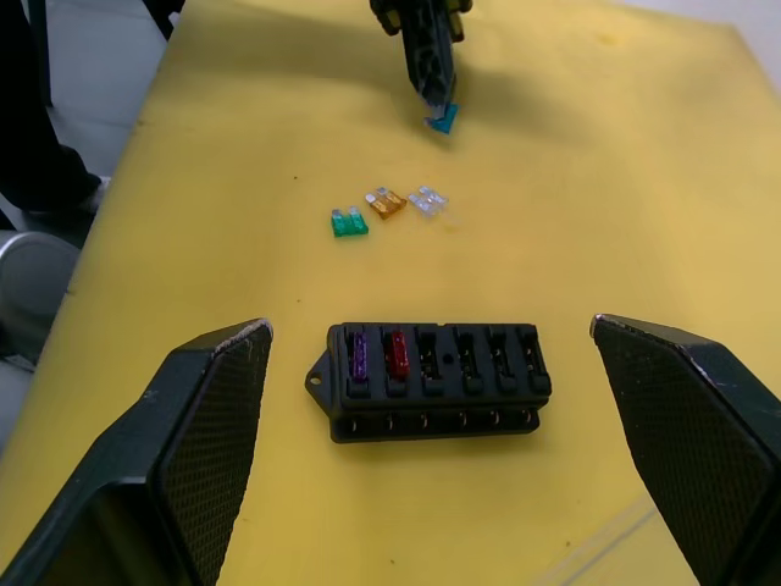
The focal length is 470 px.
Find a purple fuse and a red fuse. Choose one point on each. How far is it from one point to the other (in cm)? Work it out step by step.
Purple fuse: pixel (359, 369), depth ≈ 18.1 cm
Red fuse: pixel (397, 360), depth ≈ 18.6 cm
Gap across the image ≈ 1.5 cm
Depth gap = 18.6 - 18.1 = 0.5 cm
Straight-line distance = √(gap across the image² + depth gap²) = √(1.5² + 0.5²) = 1.6 cm
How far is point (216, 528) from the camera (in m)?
0.071
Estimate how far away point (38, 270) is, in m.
0.340
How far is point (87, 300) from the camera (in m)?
0.198
